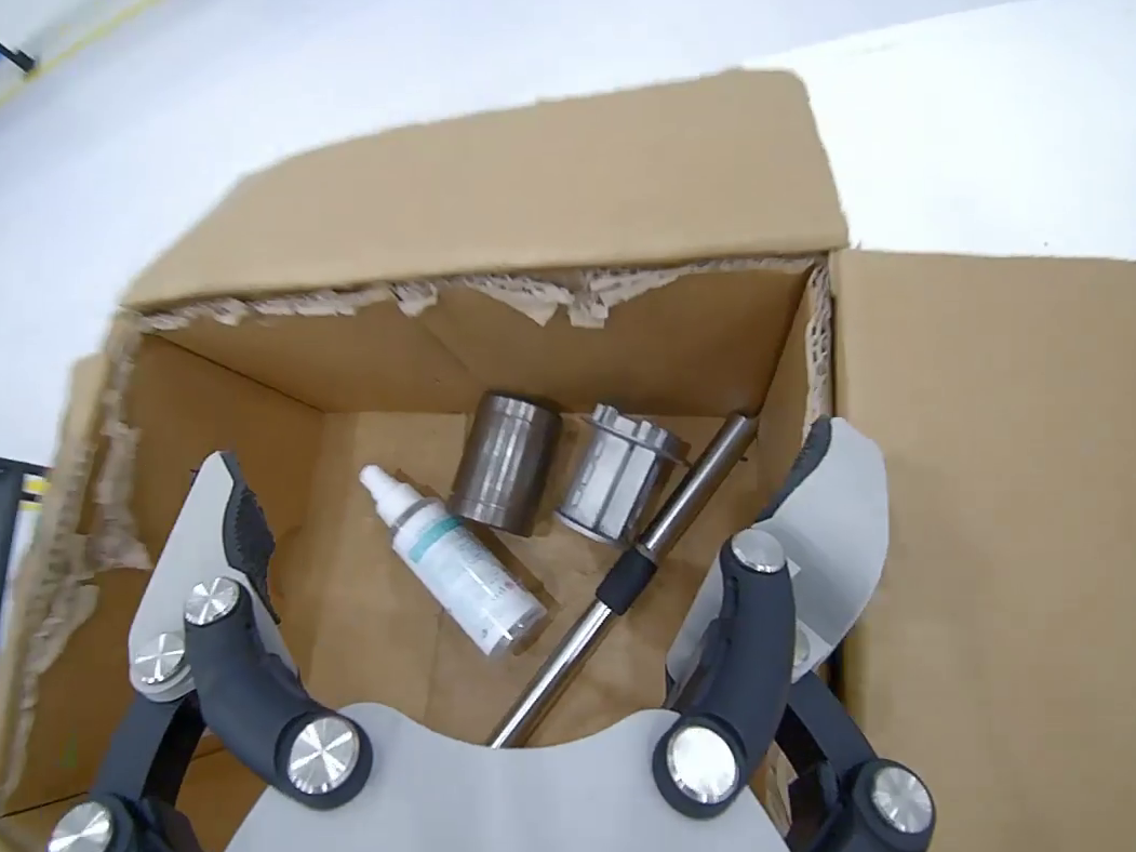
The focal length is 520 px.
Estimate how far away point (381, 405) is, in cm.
34.2
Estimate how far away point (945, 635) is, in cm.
11.0
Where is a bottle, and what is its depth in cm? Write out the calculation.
Location: (458, 563)
Opposite edges: (419, 580), (471, 532)
Size in the image = sqrt((471 - 419)^2 + (580 - 532)^2) = 71 px
Physical size ≈ 3.7 cm
Depth = focal length * physical size / size in the image = 520 * 3.7 / 71 = 27.1 cm
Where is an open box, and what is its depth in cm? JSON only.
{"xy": [477, 174], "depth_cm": 20.3}
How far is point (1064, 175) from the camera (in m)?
0.27
